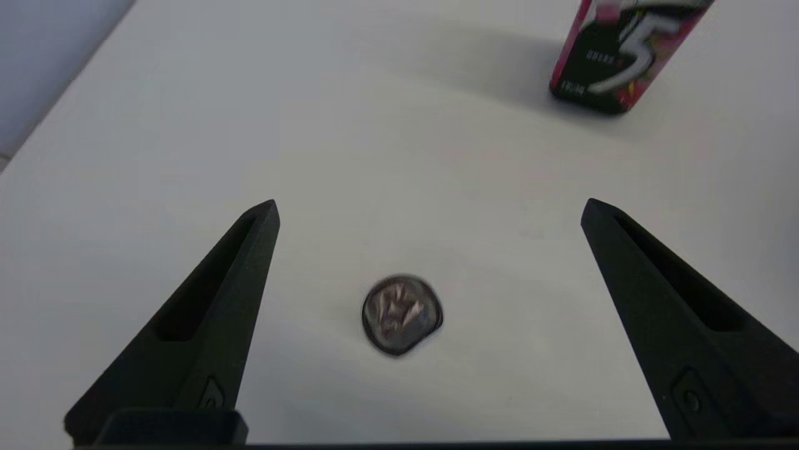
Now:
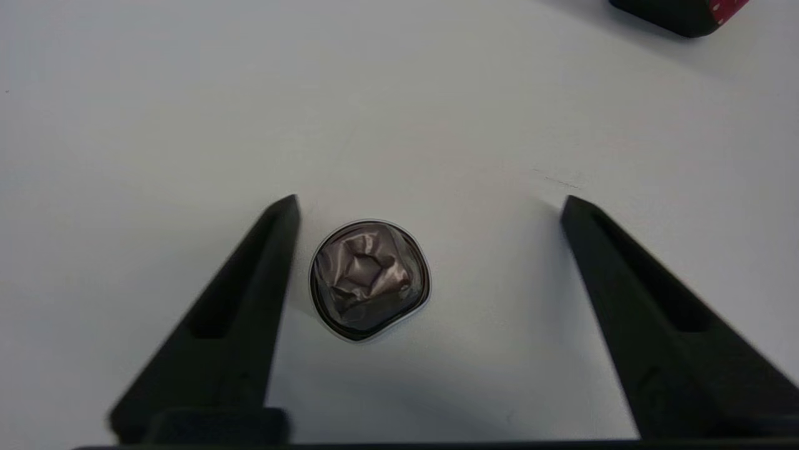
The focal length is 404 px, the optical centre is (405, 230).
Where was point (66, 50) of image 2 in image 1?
[186, 180]
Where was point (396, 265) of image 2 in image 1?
[417, 304]
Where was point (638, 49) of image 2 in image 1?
[576, 129]
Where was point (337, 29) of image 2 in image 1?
[361, 143]
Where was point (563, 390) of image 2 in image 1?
[541, 379]
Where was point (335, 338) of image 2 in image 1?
[378, 357]
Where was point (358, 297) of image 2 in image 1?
[395, 328]
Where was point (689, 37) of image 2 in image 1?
[613, 116]
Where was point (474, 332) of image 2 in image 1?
[475, 344]
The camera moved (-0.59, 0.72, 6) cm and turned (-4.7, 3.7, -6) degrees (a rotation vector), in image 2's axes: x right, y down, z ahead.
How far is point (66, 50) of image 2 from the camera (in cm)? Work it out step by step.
Match in image 1: (186, 180)
Lens distortion: small
With the camera's turn undone = (186, 180) rotated by (4.7, -3.7, 6) degrees = (156, 118)
Parallax in x = 156 - 66 = 90 px
Pixels from centre = 156 - 405 = -249 px
Depth = (focal length * move right - pixels from centre * move ahead) / parallax = (404 * (-0.59) - (-249) * 6) / 90 = (-238.36 - (-1494)) / 90 = 1255.64 / 90 = 14.0 cm
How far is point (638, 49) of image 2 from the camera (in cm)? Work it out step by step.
Match in image 1: (576, 129)
Lens distortion: small
With the camera's turn undone = (576, 129) rotated by (4.7, -3.7, 6) degrees = (561, 113)
Parallax in x = 561 - 638 = -77 px
Pixels from centre = 561 - 405 = 156 px
Depth = (focal length * move right - pixels from centre * move ahead) / parallax = (404 * (-0.59) - 156 * 6) / (-77) = (-238.36 - 936) / (-77) = -1174.36 / (-77) = 15.3 cm
